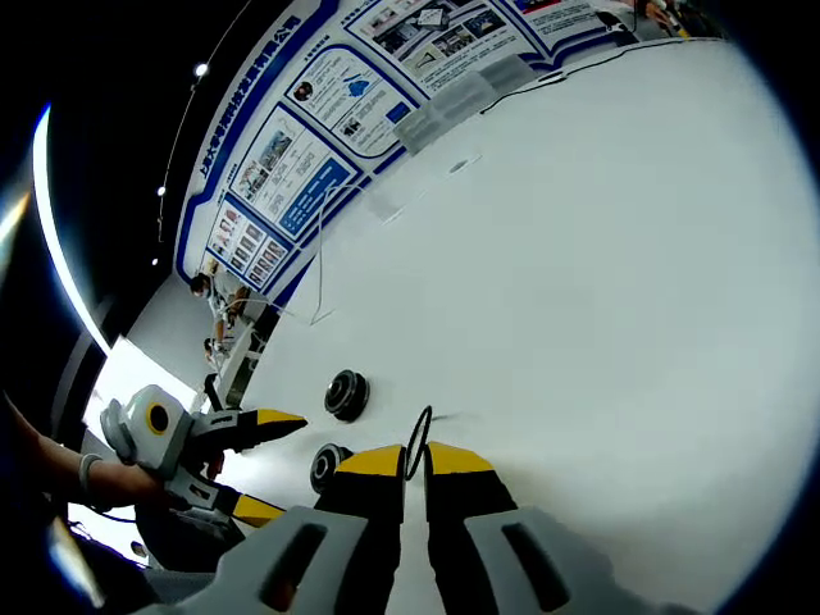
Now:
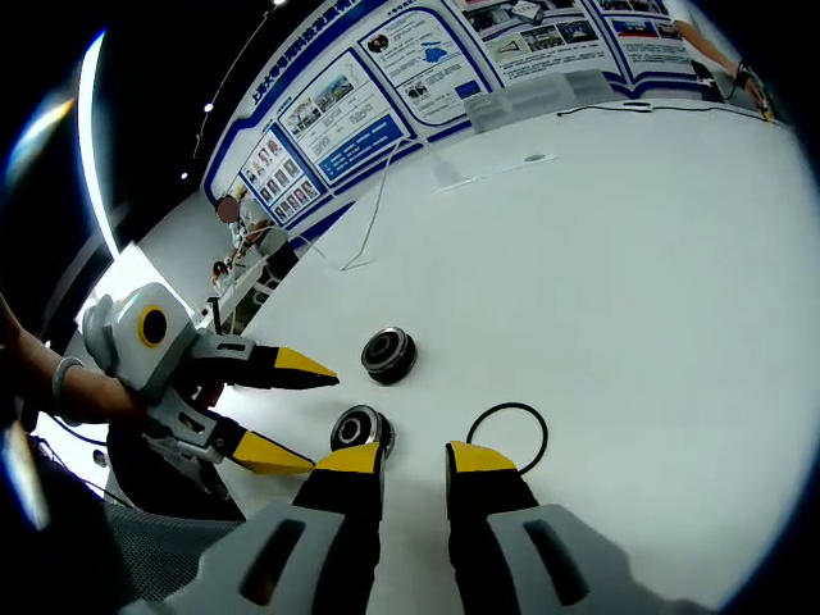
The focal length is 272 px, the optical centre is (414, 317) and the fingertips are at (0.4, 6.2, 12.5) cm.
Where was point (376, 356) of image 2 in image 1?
[333, 399]
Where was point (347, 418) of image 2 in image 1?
[319, 457]
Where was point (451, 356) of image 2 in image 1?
[400, 382]
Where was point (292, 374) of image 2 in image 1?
[273, 427]
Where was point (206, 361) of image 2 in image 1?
[205, 436]
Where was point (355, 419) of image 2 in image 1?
[324, 457]
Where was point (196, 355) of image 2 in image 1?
[196, 434]
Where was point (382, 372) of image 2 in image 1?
[341, 411]
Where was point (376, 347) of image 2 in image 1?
[332, 391]
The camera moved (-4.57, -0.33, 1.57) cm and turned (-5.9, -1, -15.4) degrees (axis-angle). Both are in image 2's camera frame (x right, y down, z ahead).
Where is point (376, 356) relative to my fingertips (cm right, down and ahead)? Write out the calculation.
Same point in image 1: (333, 399)
Lens distortion: too large to triangulate
Depth by eye ≈ 19.9 cm
Right of the camera = (x - centre x) × depth / focal length = (376 - 414) × 19.9 / 272 = -2.8 cm
Down from the camera = (y - centre y) × depth / focal length = (356 - 317) × 19.9 / 272 = 2.9 cm
Offset = (right, down, depth) - fingertips = (-2.8, 2.9, 19.9) - (0.4, 6.2, 12.5) = (-3.2, -3.3, 7.4) cm
Would the fingertips close on that exact spot? no
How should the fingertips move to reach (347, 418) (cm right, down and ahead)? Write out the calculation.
Same point in image 1: (319, 457)
Lens distortion: too large to triangulate
Depth by eye ≈ 17.0 cm
Right of the camera ≈ -4.5 cm
Down from the camera ≈ 6.8 cm
Offset = (right, down, depth) - fingertips = (-4.5, 6.8, 17.0) - (0.4, 6.2, 12.5) = (-4.9, 0.6, 4.5) cm
Would the fingertips close on that exact spot? no
